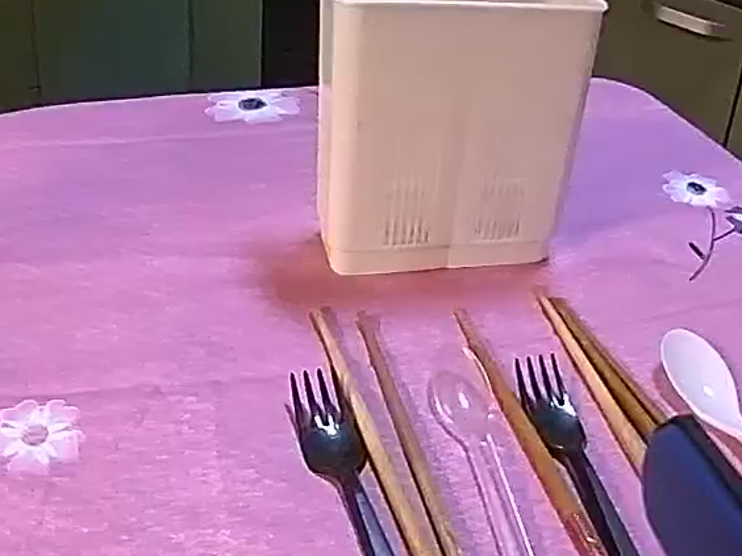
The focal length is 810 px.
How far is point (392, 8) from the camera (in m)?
0.367
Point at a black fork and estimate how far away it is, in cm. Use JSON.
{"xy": [544, 398], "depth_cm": 36.0}
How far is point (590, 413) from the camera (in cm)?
35.4
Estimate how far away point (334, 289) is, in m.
0.435
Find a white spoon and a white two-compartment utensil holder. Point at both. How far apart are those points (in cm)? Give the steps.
White spoon: pixel (696, 370), depth: about 36.2 cm
White two-compartment utensil holder: pixel (455, 78), depth: about 39.1 cm
Difference in the image plane: about 18.7 cm
Depth difference = 39.1 - 36.2 = 2.9 cm
Total distance = sqrt(difference in the image plane^2 + depth difference^2) = sqrt(18.7^2 + 2.9^2) = 18.9 cm
